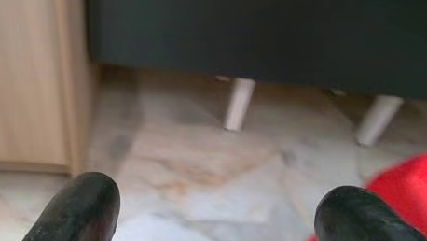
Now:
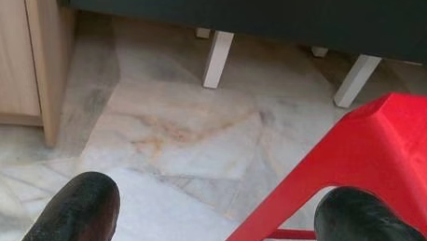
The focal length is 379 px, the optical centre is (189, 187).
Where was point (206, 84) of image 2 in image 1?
[227, 127]
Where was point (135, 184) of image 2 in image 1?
[160, 230]
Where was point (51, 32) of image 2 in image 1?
[81, 86]
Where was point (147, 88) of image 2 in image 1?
[170, 132]
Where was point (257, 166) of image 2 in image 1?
[282, 209]
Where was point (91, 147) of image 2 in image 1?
hidden
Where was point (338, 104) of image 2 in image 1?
[360, 141]
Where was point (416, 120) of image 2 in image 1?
out of view
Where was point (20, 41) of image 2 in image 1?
[52, 98]
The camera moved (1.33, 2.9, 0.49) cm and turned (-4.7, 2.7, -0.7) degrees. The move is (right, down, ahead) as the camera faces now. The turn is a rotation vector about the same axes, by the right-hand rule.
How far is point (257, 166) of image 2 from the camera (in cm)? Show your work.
Same point in image 1: (282, 209)
Lens distortion: small
With the camera's turn undone = (282, 209) rotated by (4.7, -2.7, 0.7) degrees = (263, 179)
Shift in y = 179 - 166 = 13 px
Pixels from centre = 179 - 187 = -8 px
Depth = (focal length * move down - pixels from centre * move ahead) / shift = (379 * 2.9 - (-8) * 0.49) / 13 = (1099.1 - (-3.92)) / 13 = 1103.02 / 13 = 84.8 cm
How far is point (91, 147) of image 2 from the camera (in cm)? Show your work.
Same point in image 1: hidden, so can't triangulate
Depth ≈ 79.6 cm
